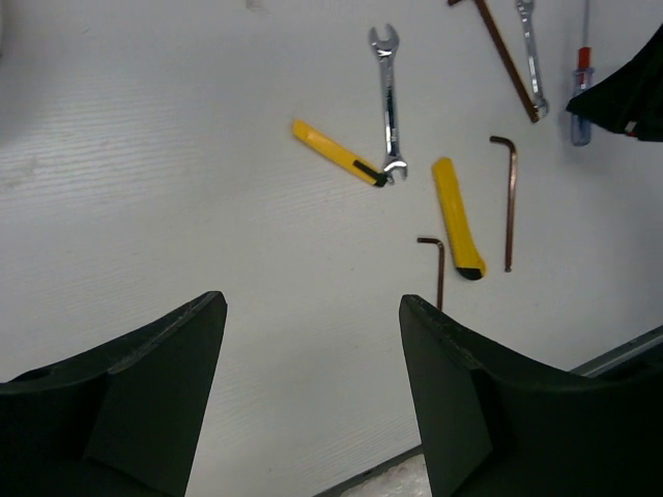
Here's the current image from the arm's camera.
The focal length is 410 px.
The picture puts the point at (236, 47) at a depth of 13.2in.
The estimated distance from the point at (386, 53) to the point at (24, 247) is 13.5in.
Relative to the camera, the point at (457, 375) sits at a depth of 3.4in.
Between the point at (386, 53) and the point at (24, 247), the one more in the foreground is the point at (24, 247).
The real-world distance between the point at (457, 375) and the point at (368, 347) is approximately 11.9in.
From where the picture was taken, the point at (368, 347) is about 15.1in away.
